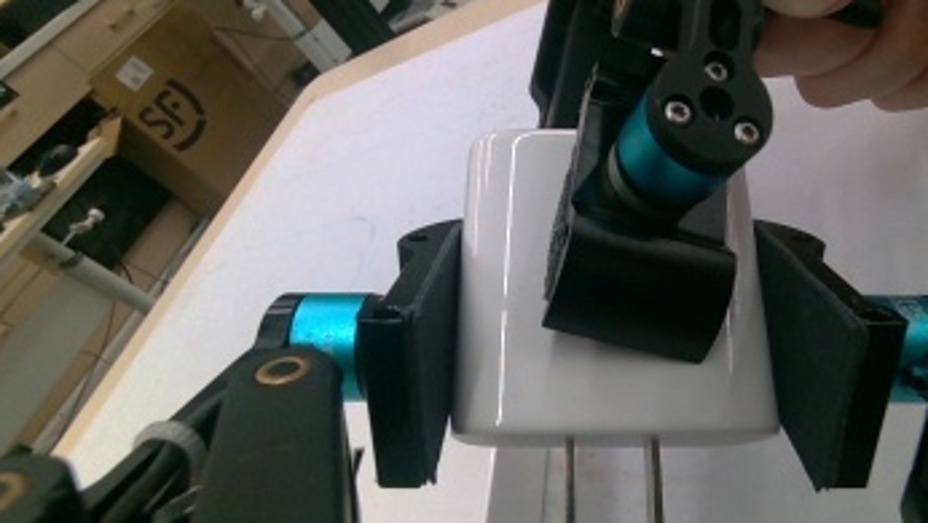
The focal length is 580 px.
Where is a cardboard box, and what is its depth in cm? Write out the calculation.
Position in the image: (202, 113)
Edge pixels: (135, 160), (237, 65)
Size in pixels = sqrt((237 - 135)^2 + (160 - 65)^2) = 139 px
Physical size ≈ 53.5 cm
Depth = focal length * physical size / size in pixels = 580 * 53.5 / 139 = 223.2 cm
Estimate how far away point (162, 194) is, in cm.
233.9
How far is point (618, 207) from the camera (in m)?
0.089
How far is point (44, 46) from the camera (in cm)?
205.9
